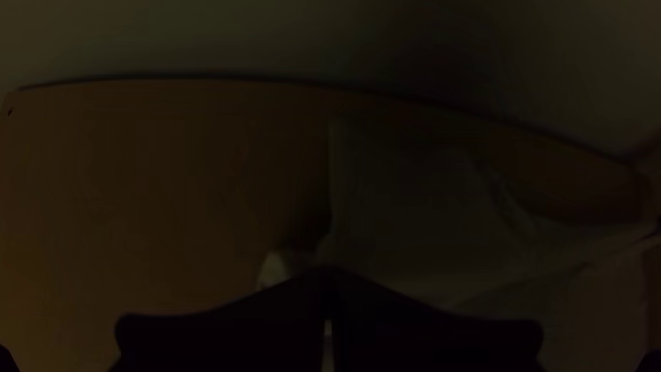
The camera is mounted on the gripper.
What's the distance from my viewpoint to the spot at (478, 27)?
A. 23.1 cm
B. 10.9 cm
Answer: A
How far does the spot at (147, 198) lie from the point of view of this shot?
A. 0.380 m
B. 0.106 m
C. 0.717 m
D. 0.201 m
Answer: D
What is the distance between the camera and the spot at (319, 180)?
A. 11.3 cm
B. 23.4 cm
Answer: B
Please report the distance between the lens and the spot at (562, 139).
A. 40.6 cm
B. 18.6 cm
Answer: A
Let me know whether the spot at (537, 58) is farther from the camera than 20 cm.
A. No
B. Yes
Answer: B
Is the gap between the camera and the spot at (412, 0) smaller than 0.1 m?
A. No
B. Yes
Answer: A
